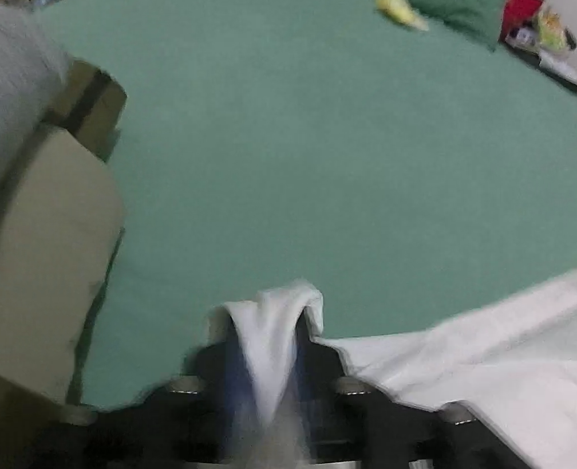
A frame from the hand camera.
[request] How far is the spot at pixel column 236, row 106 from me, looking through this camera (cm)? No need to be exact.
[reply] 30 centimetres
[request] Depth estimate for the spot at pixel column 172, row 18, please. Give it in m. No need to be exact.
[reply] 0.41 metres
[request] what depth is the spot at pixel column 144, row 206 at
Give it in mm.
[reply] 211 millimetres
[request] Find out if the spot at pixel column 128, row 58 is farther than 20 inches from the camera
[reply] Nope
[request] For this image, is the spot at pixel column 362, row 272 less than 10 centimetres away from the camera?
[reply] Nope
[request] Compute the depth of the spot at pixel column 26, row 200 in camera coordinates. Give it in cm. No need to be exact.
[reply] 11 centimetres
